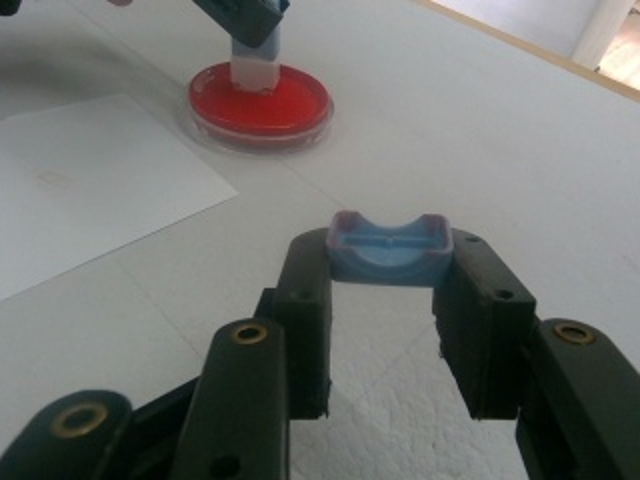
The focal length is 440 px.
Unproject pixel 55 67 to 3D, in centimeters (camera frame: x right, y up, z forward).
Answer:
(-15.1, 9.9, 25.7)

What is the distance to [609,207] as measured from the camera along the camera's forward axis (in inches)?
9.07

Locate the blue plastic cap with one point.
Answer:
(387,249)

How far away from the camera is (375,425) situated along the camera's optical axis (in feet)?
0.436

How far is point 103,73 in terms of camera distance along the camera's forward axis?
25.9 centimetres

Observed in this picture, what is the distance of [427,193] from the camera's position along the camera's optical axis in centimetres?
21.8

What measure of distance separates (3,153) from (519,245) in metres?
0.237

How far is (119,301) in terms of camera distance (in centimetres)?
15.4

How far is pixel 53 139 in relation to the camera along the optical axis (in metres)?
0.211

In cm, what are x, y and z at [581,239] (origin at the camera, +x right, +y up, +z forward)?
(13.0, 0.1, 20.8)

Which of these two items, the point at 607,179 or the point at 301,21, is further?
the point at 301,21

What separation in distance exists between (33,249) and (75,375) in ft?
0.189

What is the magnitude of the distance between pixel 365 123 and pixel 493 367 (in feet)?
0.699

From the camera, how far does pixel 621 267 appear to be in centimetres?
19.7

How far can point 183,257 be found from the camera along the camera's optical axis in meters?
0.171

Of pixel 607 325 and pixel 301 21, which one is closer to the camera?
pixel 607 325

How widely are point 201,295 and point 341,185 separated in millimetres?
89

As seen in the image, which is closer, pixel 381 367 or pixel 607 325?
pixel 381 367
